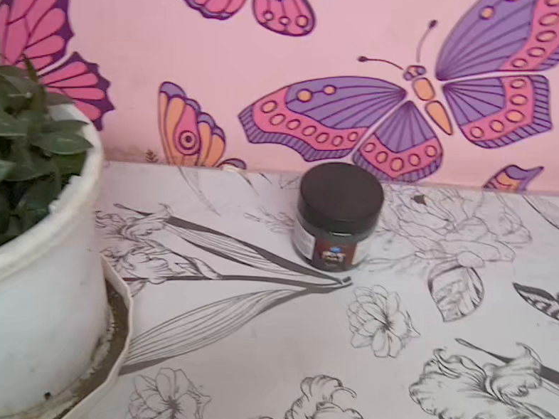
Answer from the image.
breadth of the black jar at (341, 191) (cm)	6.1
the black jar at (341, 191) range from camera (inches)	14.9
